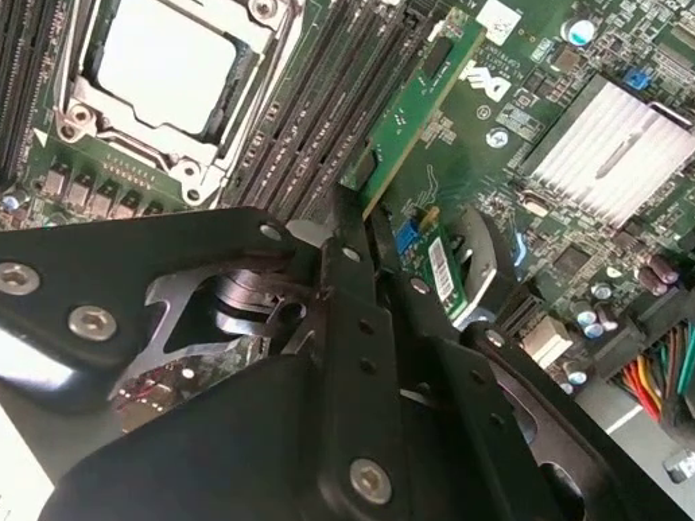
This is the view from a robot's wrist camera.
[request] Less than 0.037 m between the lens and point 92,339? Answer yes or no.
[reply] no
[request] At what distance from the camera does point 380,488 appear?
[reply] 6.5 cm.
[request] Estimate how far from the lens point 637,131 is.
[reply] About 19.2 cm from the camera.
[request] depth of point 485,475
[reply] It's roughly 7.5 cm from the lens.
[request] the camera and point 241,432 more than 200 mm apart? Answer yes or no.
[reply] no
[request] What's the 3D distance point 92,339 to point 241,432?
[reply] The distance is about 2.3 cm.
